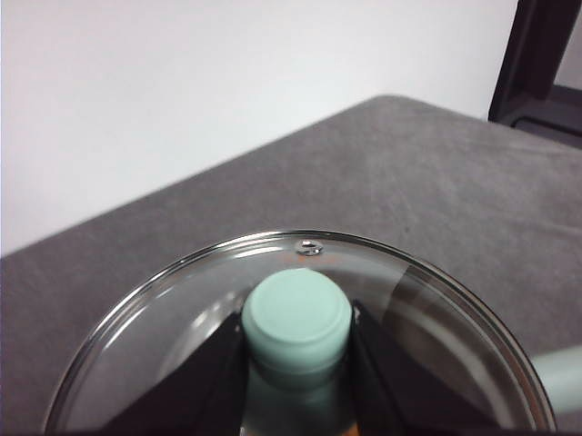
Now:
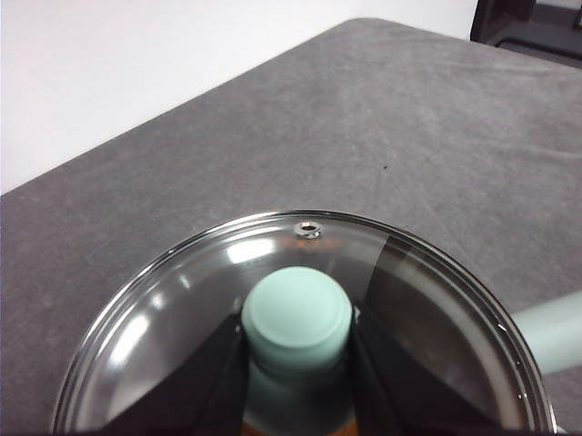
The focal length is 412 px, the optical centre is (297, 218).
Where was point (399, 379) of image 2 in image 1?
on the gripper
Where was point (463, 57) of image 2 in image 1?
[481, 136]
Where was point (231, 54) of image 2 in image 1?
[271, 121]
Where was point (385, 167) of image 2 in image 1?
[406, 230]
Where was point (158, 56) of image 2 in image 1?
[210, 120]
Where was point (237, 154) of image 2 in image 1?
[272, 209]
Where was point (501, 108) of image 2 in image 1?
[516, 184]
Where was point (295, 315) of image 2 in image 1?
moved
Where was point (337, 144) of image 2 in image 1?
[363, 206]
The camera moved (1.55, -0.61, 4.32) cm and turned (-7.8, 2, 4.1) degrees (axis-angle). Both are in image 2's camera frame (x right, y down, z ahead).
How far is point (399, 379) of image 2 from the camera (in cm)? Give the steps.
In image 1: it moves with the camera, so can't triangulate
Estimated depth ~ 7.9 cm
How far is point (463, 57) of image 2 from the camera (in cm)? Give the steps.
In image 1: (481, 136)
Lens distortion: small
Without the rotation = (481, 136) rotated by (7.8, -2, -4.1) degrees = (462, 64)
Parallax in y = 64 - 57 = 7 px, too small to triangulate
Estimated depth ~ 64.1 cm
